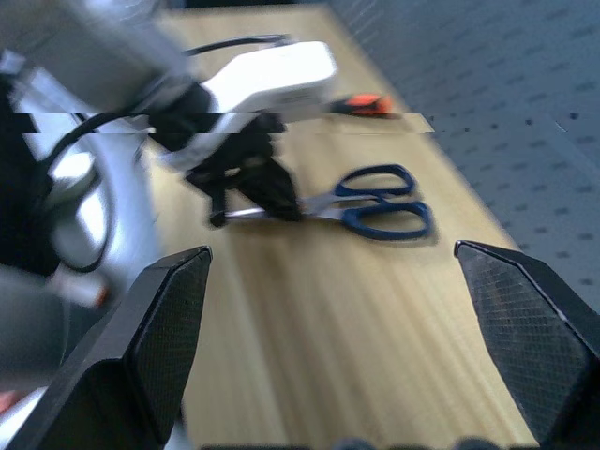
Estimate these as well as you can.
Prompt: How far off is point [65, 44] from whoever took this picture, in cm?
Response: 17.8 centimeters

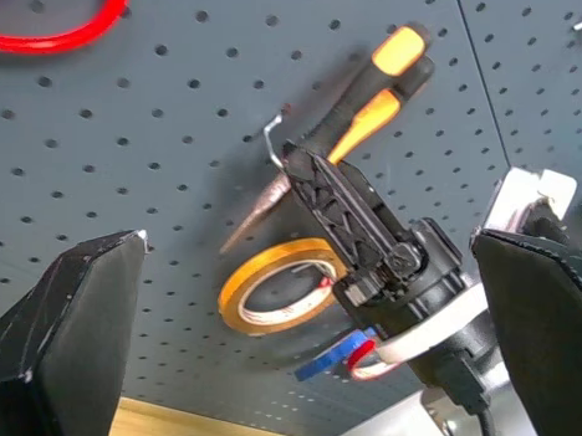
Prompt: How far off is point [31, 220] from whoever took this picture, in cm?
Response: 28.1 centimeters

